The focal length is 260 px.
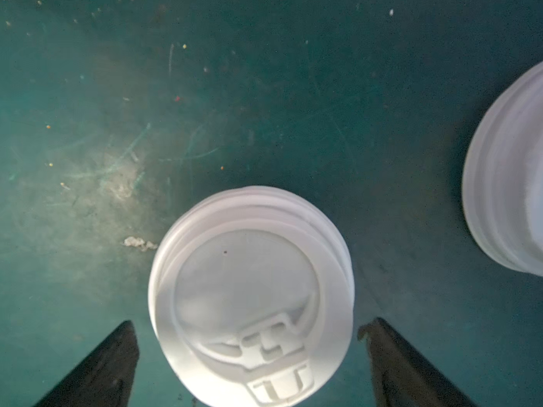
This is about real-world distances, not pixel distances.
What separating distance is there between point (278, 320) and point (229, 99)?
85mm

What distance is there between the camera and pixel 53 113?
0.317 feet

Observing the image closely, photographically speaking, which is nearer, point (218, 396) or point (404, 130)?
point (218, 396)

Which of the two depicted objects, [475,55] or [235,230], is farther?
[475,55]

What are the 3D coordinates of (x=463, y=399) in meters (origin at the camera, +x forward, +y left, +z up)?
(0.069, -0.045, -0.044)

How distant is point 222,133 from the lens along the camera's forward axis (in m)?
0.109

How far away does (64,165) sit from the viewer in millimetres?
101

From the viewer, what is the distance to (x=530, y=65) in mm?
123

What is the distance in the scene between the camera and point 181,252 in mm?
94

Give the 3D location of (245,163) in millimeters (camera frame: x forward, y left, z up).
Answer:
(113, 12, 16)

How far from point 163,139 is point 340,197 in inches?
3.22

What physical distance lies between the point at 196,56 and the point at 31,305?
129mm

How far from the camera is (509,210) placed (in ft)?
0.391

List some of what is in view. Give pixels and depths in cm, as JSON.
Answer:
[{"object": "white domed lid", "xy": [252, 303], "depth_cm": 9.9}]

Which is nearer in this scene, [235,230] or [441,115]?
[235,230]

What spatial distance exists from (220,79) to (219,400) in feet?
0.384

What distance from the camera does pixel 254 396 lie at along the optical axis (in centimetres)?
9.9

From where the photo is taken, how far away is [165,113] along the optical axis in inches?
4.08
